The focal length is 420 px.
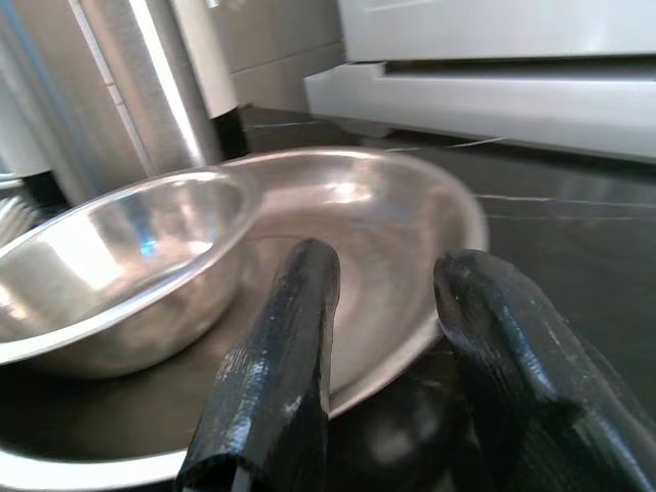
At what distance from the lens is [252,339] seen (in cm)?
6.4

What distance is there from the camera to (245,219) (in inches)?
6.08

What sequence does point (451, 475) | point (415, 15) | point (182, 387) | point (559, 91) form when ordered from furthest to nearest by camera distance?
point (415, 15), point (559, 91), point (182, 387), point (451, 475)

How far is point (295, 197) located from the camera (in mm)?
240

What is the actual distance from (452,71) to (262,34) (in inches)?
12.22

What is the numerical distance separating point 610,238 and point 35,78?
305 millimetres

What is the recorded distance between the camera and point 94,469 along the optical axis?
0.089 metres

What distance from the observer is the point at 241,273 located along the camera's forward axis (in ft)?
0.567

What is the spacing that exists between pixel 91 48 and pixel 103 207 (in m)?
0.095

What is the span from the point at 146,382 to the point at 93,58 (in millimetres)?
188

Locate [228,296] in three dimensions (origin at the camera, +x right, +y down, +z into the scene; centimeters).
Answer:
(-3.8, 2.4, 16.3)

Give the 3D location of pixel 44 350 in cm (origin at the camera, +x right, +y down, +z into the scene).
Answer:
(-7.9, 3.2, 11.5)

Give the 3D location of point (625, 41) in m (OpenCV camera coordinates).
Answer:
(0.191, -0.122, 0.260)

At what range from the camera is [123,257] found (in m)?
0.204

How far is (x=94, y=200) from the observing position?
0.694 feet

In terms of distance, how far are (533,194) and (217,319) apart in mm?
173

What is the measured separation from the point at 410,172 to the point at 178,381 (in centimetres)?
13.8

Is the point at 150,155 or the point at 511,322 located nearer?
the point at 511,322

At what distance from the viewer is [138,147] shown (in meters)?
0.258

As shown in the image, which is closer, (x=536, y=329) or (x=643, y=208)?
(x=536, y=329)

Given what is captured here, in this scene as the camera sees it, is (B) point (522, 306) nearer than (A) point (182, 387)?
Yes

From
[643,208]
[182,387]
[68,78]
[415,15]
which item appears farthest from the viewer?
[415,15]

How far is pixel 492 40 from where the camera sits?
326mm
